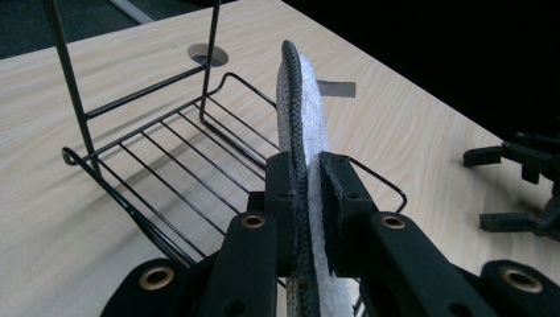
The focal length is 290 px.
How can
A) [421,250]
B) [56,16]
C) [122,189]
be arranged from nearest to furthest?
[421,250] < [56,16] < [122,189]

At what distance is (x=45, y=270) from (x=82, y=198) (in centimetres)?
4.9

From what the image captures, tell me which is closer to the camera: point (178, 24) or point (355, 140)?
point (355, 140)

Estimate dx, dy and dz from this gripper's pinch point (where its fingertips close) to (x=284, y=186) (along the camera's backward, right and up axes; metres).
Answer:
(0.030, -0.008, -0.001)

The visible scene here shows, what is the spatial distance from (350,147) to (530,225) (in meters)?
0.188

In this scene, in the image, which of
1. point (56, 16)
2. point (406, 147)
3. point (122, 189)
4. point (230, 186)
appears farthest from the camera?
point (406, 147)

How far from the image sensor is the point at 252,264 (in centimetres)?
5.7

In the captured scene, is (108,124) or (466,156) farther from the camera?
(466,156)

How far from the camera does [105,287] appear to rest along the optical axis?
0.561ft

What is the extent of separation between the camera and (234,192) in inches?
9.43

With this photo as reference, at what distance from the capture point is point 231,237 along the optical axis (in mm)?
66

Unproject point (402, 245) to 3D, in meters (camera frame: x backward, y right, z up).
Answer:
(-0.062, 0.027, -0.019)

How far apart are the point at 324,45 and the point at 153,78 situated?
28.1 cm

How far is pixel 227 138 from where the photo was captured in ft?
0.891

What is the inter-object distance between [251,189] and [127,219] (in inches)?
3.79

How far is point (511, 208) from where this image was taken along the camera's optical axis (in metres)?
0.350

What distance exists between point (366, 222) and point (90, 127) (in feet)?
0.811

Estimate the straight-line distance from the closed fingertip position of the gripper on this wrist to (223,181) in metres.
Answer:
0.142

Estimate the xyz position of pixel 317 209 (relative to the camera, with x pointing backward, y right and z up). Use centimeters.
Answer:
(-9.1, 1.2, -1.6)

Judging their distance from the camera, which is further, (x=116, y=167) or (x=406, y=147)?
(x=406, y=147)

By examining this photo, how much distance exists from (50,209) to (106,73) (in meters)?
0.150

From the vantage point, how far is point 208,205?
0.225 meters

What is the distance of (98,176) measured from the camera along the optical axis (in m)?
0.153

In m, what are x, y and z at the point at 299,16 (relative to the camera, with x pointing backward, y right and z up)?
(-0.505, 0.033, 0.251)

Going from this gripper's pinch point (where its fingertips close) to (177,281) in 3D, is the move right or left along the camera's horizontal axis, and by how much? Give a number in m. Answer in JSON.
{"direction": "left", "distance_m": 0.029}

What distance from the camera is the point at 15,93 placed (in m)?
0.235

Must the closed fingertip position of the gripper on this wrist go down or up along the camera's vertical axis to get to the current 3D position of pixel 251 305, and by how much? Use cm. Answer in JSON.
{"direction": "down", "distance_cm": 1.7}
